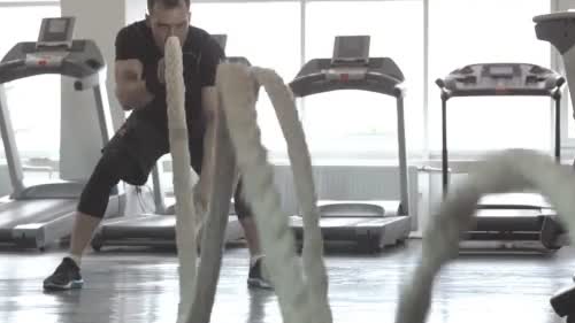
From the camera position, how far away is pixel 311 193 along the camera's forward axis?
2586 millimetres

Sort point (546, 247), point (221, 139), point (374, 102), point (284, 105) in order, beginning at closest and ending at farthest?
point (284, 105), point (221, 139), point (546, 247), point (374, 102)

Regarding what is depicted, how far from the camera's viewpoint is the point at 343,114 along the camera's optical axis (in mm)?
17034

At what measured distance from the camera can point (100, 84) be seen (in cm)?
1232

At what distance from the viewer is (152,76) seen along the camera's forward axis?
6.68 meters

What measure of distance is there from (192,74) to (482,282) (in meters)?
1.96

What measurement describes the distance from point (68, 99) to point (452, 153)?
4022mm

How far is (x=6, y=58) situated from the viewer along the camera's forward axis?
12500 millimetres

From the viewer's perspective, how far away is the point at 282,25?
17.1 metres

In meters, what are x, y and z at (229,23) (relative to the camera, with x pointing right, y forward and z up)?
(-0.57, 17.24, 1.34)

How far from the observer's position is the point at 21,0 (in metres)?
17.5

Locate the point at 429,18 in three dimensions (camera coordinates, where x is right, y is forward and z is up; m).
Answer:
(1.33, 16.56, 1.34)

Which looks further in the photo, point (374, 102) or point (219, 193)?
point (374, 102)

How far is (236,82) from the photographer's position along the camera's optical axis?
9.27 feet

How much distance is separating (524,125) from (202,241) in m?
12.6

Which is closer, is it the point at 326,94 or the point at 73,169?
the point at 73,169

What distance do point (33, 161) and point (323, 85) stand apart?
537 centimetres

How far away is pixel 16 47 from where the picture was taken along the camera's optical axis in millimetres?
12622

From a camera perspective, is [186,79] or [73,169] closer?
[186,79]

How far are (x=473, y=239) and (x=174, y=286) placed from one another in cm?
475

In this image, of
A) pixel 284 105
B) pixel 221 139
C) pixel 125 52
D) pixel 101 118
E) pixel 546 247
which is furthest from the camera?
pixel 101 118

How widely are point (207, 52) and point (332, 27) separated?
33.8 ft

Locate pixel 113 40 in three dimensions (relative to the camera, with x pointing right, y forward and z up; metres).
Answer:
(-1.37, 13.94, 0.95)
